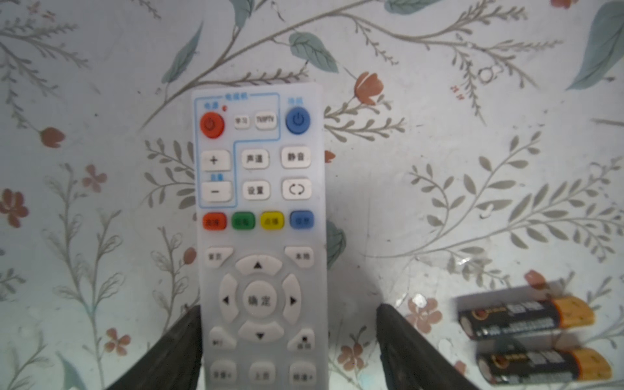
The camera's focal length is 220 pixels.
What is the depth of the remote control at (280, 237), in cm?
7.7
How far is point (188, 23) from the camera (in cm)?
9.3
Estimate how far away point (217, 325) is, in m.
0.08
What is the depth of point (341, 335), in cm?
9.9
